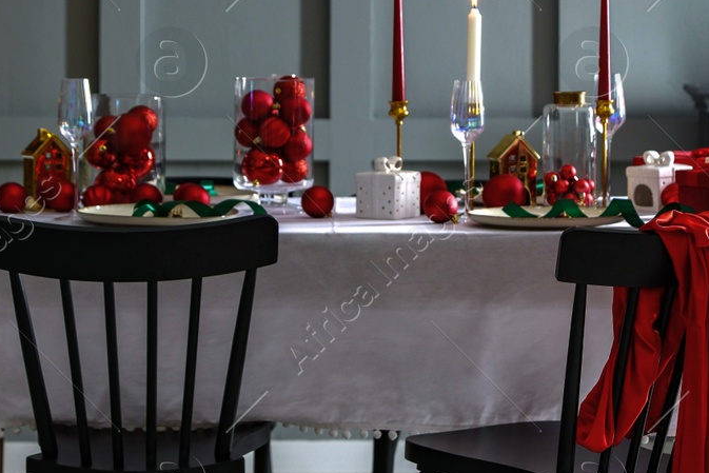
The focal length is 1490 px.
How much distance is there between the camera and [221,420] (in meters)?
2.31

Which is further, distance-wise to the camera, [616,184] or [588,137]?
[616,184]

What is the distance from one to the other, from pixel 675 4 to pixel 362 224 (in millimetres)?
1873

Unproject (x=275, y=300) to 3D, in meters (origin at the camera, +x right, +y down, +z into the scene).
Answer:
(-0.13, 0.11, 2.47)

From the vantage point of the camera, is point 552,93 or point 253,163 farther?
point 552,93

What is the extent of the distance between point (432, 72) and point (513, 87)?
0.75 feet

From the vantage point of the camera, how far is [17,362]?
2467 mm

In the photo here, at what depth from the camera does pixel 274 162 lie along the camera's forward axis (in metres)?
2.73

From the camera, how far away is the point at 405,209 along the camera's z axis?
264 cm

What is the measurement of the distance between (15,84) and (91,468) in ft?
6.62

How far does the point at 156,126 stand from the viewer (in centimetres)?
273

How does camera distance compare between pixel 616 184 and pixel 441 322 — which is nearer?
pixel 441 322

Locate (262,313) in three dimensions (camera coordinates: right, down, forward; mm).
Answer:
(-153, 129, 2483)

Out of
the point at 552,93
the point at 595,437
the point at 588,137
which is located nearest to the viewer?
the point at 595,437

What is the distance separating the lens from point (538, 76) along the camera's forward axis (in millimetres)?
4085

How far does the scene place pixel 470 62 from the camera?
2.55 meters

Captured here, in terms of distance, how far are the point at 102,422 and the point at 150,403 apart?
1.04 ft

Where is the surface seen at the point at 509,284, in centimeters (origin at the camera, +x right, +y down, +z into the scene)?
(26, 8, 245)

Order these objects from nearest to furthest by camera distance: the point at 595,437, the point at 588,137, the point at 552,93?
the point at 595,437
the point at 588,137
the point at 552,93

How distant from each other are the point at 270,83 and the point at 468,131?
0.51 m

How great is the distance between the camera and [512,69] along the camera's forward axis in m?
4.09

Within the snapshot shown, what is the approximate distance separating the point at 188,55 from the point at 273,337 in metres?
1.70

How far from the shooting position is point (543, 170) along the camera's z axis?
2.64m
